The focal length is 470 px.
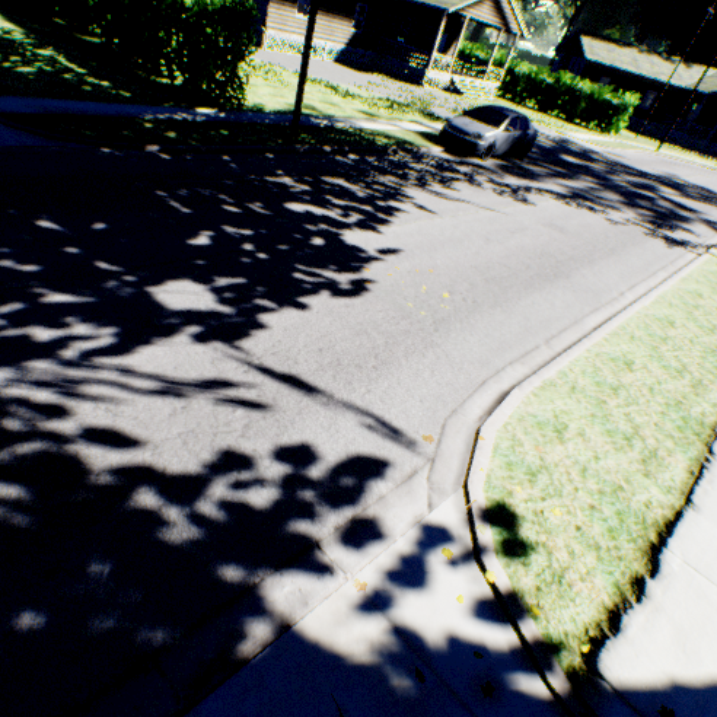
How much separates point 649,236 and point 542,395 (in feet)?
38.5

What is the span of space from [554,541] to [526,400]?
2.04m

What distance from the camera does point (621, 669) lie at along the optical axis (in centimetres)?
346

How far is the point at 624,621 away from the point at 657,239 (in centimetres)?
1431

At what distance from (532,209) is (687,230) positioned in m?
7.00

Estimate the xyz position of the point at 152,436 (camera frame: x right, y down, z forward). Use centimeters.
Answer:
(-184, 70, 405)

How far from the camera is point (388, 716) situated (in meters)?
2.85

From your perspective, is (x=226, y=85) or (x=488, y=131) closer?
(x=226, y=85)

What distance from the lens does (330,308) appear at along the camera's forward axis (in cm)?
662

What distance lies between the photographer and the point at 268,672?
9.40 feet

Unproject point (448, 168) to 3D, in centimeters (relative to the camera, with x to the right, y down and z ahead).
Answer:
(289, -619, 1557)

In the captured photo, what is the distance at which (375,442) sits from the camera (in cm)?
474

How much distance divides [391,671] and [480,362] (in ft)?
14.1

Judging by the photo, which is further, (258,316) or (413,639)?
(258,316)

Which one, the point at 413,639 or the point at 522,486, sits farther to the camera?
the point at 522,486

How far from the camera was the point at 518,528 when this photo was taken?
4.25 m

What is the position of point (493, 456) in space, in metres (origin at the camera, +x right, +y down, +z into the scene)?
(1.39, 1.03, 4.91)

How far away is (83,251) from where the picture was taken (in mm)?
6119

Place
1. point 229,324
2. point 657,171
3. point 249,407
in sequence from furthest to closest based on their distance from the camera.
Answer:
point 657,171
point 229,324
point 249,407

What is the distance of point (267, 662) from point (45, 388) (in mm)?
3102

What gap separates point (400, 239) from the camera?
9.41 meters

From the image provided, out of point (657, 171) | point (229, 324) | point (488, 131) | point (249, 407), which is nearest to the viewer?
point (249, 407)

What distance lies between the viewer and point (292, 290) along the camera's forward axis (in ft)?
22.1
